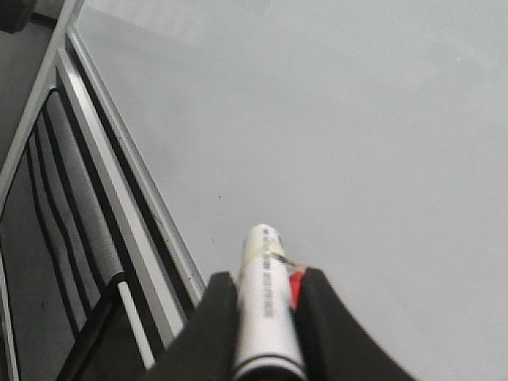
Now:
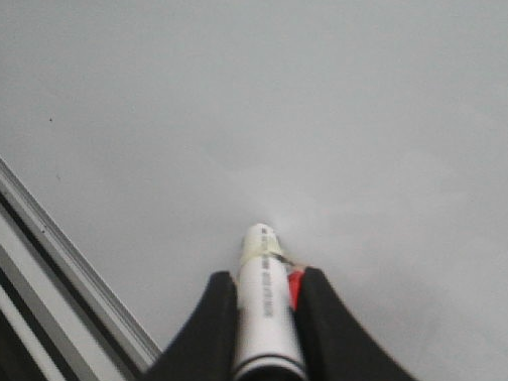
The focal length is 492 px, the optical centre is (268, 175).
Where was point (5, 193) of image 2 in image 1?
[167, 240]
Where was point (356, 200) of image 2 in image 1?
[452, 330]
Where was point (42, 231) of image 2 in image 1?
[189, 277]
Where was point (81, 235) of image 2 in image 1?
hidden
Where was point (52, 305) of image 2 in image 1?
hidden
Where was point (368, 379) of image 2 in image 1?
on the gripper
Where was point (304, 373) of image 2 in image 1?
on the gripper
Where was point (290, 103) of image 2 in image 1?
[415, 242]
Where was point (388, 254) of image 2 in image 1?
[469, 380]
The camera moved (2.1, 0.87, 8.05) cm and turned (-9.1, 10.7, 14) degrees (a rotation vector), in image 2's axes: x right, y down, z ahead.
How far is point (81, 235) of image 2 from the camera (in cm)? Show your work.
Match in image 1: hidden, so can't triangulate
Depth by eye ≈ 31.3 cm
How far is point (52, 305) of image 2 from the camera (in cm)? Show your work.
Match in image 1: hidden, so can't triangulate
Depth by eye ≈ 33.6 cm
